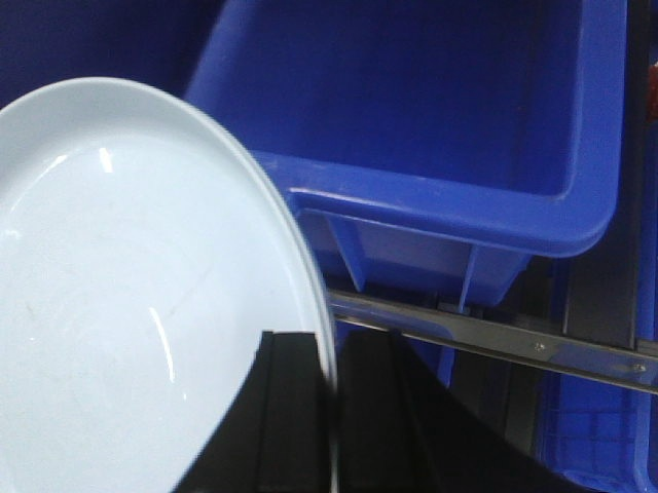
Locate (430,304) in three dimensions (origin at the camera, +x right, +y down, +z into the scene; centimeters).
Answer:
(6.8, 5.0, 33.8)

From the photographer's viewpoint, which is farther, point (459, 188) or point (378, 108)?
point (378, 108)

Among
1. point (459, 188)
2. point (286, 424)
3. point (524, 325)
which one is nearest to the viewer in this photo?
point (286, 424)

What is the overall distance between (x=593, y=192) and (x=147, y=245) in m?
0.155

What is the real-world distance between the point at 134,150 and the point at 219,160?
0.030 meters

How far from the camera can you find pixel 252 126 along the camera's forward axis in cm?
45.3

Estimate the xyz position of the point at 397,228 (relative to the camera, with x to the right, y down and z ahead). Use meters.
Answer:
(0.028, 0.000, 0.205)

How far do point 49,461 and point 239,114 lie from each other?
1.169 feet

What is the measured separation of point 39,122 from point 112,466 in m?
0.100

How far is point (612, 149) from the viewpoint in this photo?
0.631ft

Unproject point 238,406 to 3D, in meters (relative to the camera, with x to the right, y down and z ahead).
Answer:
(-0.015, 0.030, 0.085)

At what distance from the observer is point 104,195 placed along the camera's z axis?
6.00 inches

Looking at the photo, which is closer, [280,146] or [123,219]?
[123,219]

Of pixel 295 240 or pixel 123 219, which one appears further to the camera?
pixel 123 219

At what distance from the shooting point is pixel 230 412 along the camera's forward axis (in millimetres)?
84

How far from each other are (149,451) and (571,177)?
0.169 metres

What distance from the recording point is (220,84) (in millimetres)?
480

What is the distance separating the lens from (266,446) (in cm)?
7.8

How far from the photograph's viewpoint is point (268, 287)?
0.131m

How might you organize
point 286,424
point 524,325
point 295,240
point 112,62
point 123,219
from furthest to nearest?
point 112,62
point 524,325
point 123,219
point 295,240
point 286,424

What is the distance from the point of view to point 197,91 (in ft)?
1.570

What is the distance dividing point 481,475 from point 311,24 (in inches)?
19.04

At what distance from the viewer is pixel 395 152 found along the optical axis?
1.367 ft
